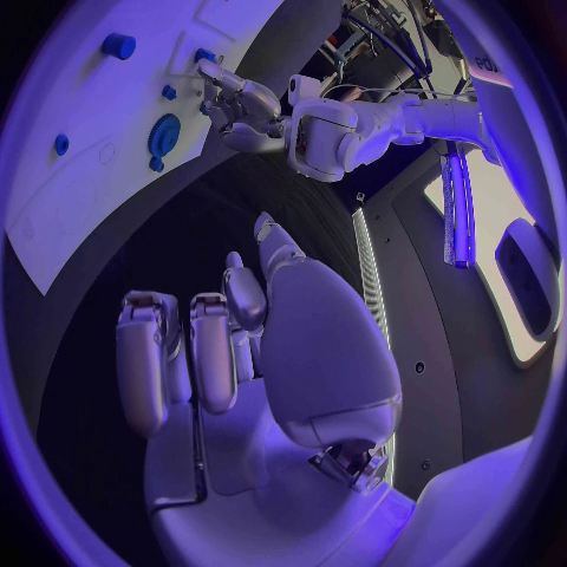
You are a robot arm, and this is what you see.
(1) Can you tell how far the spot at x=421, y=304 is from the camera? No need to be exact.
Solution: 1.2 meters
(2) Can you tell how far the spot at x=411, y=214 is from the camera? No need to be exact.
Solution: 1.7 meters
(3) Can you tell how far the spot at x=393, y=196 is from the camera? No need to be exact.
Solution: 2.1 meters
